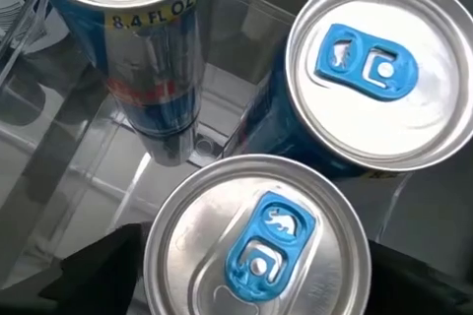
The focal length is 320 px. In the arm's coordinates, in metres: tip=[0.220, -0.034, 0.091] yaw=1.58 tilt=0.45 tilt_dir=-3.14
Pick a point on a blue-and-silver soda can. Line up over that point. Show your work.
Blue-and-silver soda can: pixel (369, 106)
Going straight down, the gripper lands at: (231, 233)
Offset right in the image ≈ 0.032 m
Offset up in the image ≈ 0.035 m
Image right, in the arm's axes = (cos(yaw), sin(yaw)) = (cos(1.58), sin(1.58)) = (-0.009, 1.000)
Image up, in the arm's axes = (-sin(yaw), cos(yaw)) = (-1.000, -0.009)
Move = offset right × image right + offset up × image up = 0.032 × (-0.009, 1.000) + 0.035 × (-1.000, -0.009) = (-0.035, 0.032) m
Target = tip + move = (0.220, -0.034) + (-0.035, 0.032) = (0.185, -0.002) m
Length of the move = √((-0.035)² + 0.032²) = 0.047 m
Lined up before moving (within 0.02 m)? 0.047 ≥ 0.02, so no
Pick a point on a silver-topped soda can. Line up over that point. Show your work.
Silver-topped soda can: pixel (258, 269)
Going straight down, the gripper lands at: (231, 233)
Offset right in the image ≈ 0.002 m
Offset up in the image ≈ -0.004 m
Image right, in the arm's axes = (cos(yaw), sin(yaw)) = (cos(1.58), sin(1.58)) = (-0.009, 1.000)
Image up, in the arm's axes = (-sin(yaw), cos(yaw)) = (-1.000, -0.009)
Move = offset right × image right + offset up × image up = 0.002 × (-0.009, 1.000) + (-0.004) × (-1.000, -0.009) = (0.004, 0.002) m
Target = tip + move = (0.220, -0.034) + (0.004, 0.002) = (0.224, -0.032) m
Length of the move = √(0.004² + 0.002²) = 0.004 m
Lined up before moving (within 0.02 m)? 0.004 < 0.02, so yes
